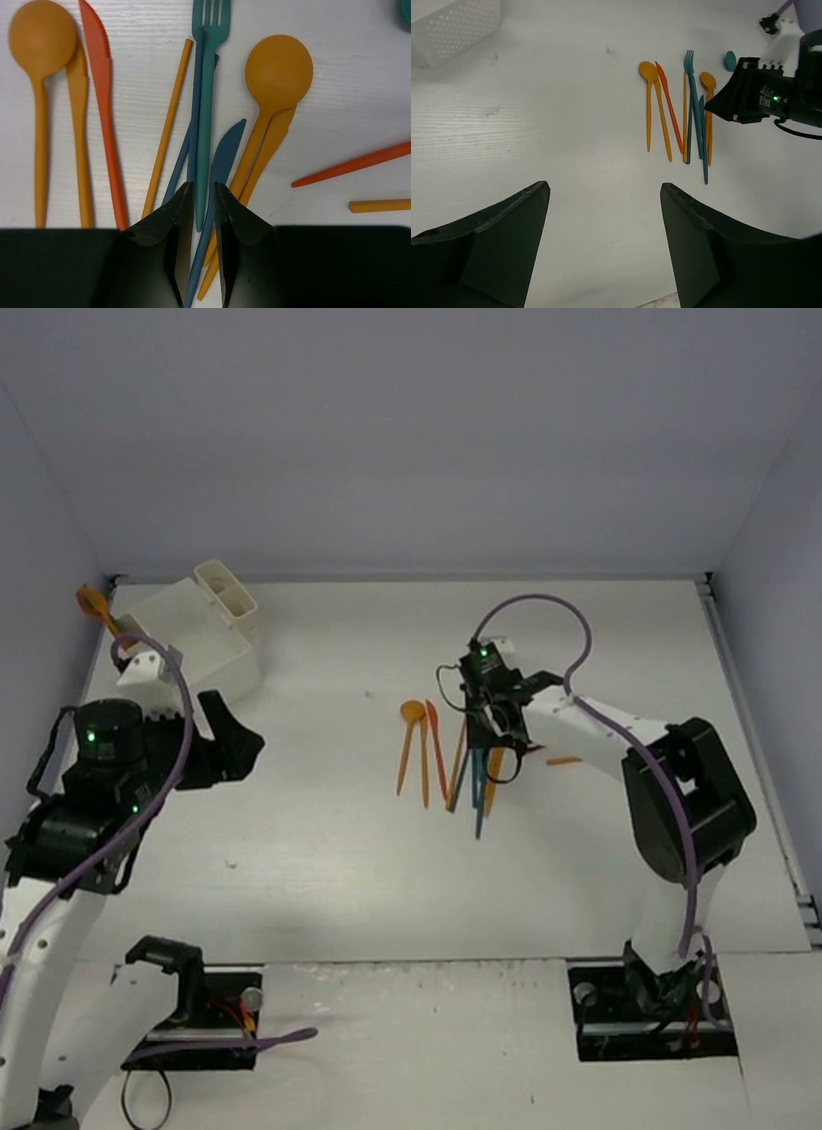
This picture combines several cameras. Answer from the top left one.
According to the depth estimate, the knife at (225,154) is 0.17 m from the camera.
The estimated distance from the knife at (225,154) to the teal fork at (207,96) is 0.04 m.
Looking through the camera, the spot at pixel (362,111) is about 0.16 m away.
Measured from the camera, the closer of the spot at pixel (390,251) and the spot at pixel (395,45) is the spot at pixel (390,251).
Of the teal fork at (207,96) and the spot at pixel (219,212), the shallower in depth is the spot at pixel (219,212).
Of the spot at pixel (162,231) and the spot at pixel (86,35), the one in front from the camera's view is the spot at pixel (162,231).
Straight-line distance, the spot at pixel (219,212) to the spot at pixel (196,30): 0.11 m.
